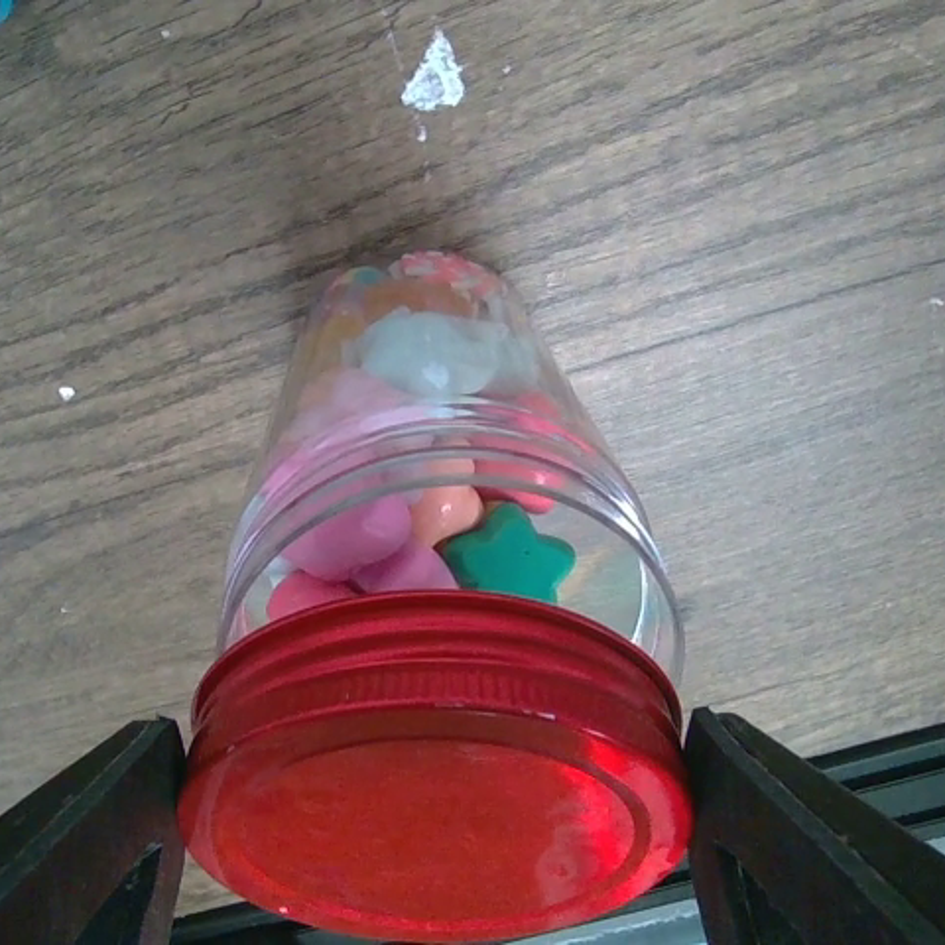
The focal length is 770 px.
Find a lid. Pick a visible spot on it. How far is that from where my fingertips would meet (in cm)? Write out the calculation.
Where the fingertips would meet: at (436, 760), depth: about 9.5 cm
Lid: at (426, 766), depth: about 8.1 cm
Forward = object depth - fingertip depth = 8.1 - 9.5 = -1.4 cm
Right of the fingertips: about -0.1 cm
Down from the fingertips: about -0.4 cm
Distance = sqrt(forward^2 + right^2 + down^2) = sqrt((-1.4)^2 + (-0.1)^2 + (-0.4)^2) = 1.5 cm
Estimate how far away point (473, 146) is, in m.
0.181
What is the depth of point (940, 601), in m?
0.254
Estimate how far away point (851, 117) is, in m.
0.182
